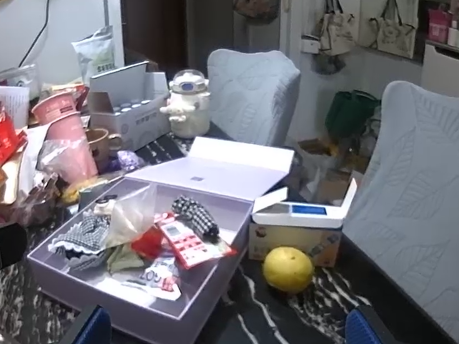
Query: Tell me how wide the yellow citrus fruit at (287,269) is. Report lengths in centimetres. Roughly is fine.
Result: 6
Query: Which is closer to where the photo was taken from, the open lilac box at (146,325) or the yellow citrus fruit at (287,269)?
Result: open lilac box
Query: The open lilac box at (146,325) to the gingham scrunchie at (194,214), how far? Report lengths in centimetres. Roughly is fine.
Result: 14
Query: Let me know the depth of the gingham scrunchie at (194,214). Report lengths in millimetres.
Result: 402
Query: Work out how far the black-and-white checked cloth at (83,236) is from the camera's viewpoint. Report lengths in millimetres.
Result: 410
